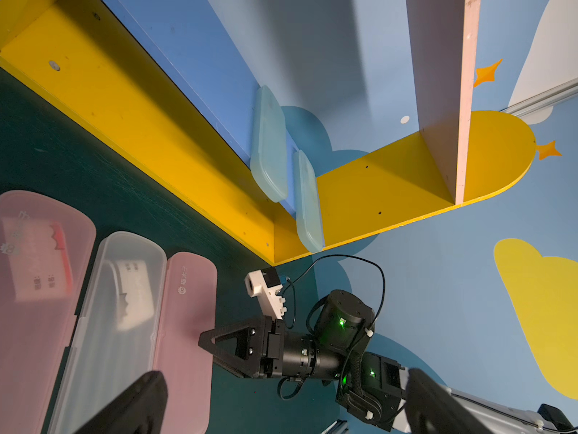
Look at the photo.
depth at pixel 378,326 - 29.5 inches
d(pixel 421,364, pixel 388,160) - 21.3 inches
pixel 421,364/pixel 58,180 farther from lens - Pixel 421,364
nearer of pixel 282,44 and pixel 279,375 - Pixel 279,375
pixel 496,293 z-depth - 25.3 inches
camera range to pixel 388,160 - 21.8 inches
